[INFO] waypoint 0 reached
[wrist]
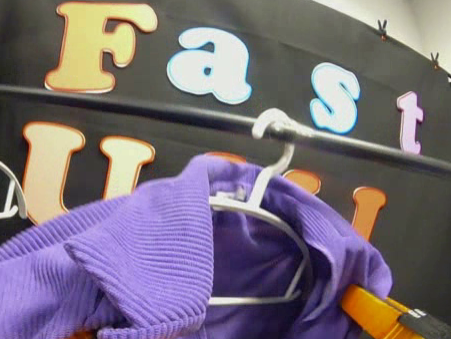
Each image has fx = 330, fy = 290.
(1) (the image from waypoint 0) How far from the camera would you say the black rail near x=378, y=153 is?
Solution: 28 cm
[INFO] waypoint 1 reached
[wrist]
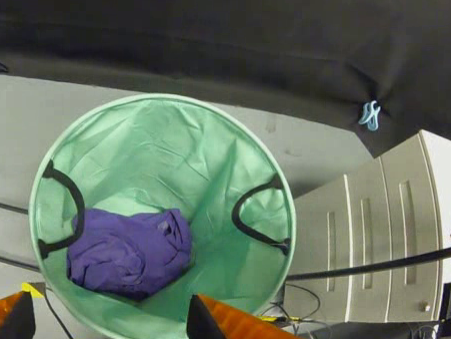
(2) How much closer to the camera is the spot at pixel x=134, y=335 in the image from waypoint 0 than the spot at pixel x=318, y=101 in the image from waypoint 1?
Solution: 103 cm
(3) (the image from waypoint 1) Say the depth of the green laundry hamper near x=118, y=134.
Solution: 46 cm
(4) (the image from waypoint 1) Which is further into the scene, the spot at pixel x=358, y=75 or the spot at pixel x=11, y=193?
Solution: the spot at pixel x=358, y=75
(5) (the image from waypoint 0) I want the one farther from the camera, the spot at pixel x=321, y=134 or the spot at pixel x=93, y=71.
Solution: the spot at pixel x=93, y=71
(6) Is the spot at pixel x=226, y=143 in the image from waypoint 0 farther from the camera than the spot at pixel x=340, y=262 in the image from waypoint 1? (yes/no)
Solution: yes
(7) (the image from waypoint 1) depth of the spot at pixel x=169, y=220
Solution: 75 cm
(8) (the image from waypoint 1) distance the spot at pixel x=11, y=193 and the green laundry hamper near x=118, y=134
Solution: 49 cm
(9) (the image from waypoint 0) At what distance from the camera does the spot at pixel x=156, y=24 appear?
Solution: 77 cm
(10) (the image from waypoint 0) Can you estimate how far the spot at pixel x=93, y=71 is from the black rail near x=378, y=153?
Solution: 68 cm
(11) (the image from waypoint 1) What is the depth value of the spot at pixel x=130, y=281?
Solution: 65 cm
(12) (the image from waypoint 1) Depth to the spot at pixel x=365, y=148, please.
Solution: 129 cm
